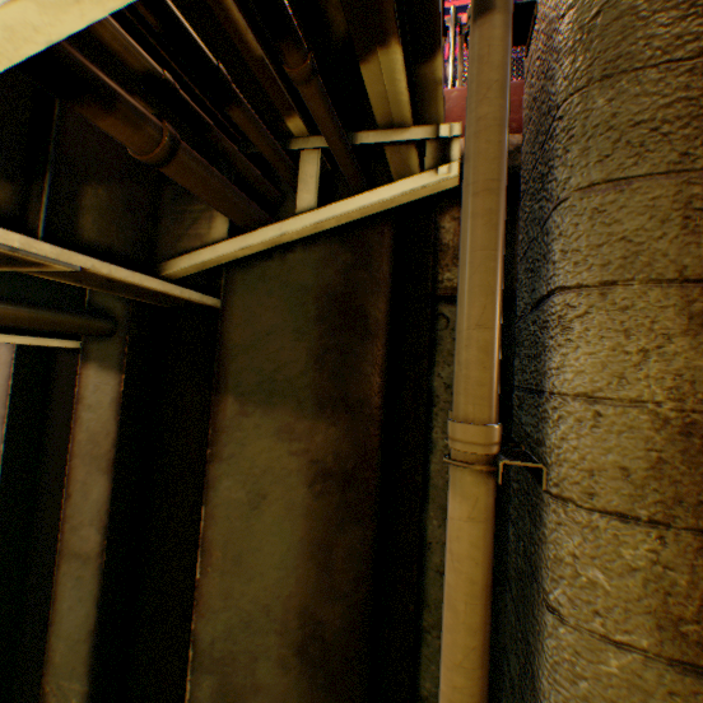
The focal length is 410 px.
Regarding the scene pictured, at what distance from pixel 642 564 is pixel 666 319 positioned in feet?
2.69

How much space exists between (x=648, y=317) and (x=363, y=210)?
1.79 m

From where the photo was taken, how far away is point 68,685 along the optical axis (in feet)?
11.8

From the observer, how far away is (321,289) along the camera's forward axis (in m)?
3.25

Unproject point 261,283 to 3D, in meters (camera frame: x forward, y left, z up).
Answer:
(3.38, 0.76, 0.58)

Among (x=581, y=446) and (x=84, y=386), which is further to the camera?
(x=84, y=386)

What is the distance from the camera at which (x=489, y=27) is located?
1915mm

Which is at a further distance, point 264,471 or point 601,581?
point 264,471

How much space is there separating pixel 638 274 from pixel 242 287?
9.10 ft

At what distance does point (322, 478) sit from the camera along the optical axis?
3166 millimetres

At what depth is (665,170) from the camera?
143cm

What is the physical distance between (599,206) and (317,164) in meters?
1.87

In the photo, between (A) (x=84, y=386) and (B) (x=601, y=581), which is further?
(A) (x=84, y=386)

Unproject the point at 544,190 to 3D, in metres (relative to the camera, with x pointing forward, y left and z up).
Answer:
(1.93, -0.91, 0.77)

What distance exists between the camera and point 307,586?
315cm

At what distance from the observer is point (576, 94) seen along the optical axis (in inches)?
63.7

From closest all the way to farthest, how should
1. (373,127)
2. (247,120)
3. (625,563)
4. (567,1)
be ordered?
(625,563) → (567,1) → (247,120) → (373,127)

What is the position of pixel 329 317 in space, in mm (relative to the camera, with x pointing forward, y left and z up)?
(3224, 183, 273)

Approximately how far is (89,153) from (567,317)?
9.37 ft

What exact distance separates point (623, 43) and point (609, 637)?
2118 millimetres

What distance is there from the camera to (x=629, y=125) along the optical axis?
149 centimetres

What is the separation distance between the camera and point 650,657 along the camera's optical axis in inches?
54.4

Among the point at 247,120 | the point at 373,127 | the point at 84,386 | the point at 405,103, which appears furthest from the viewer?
the point at 84,386
